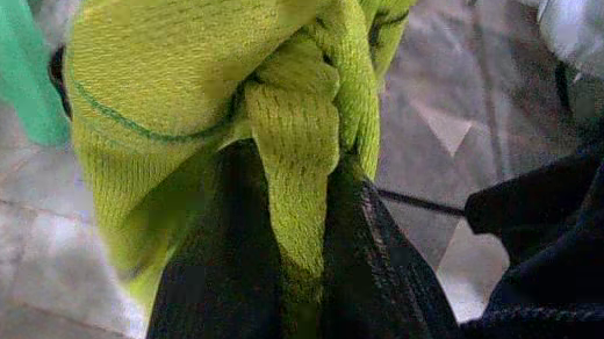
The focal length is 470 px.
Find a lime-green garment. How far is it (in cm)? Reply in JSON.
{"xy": [245, 14], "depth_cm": 6.1}
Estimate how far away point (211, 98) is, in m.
0.071
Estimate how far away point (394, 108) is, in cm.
85.7
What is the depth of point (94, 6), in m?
0.064
